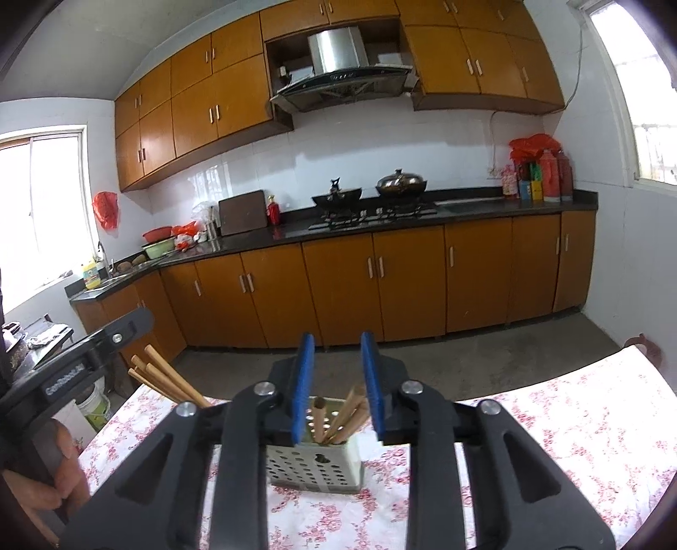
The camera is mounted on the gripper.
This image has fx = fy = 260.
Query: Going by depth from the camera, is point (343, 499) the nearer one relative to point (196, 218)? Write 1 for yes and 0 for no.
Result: 1
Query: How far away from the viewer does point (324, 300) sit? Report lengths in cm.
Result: 145.2 cm
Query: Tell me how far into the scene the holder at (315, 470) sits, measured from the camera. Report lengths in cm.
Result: 22.8 cm
